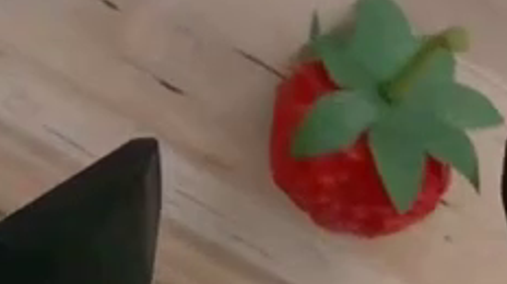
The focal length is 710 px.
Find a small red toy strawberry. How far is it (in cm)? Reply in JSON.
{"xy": [379, 112], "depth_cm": 12.7}
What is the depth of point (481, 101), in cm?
13.4
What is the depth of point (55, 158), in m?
0.148
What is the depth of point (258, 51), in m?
0.142
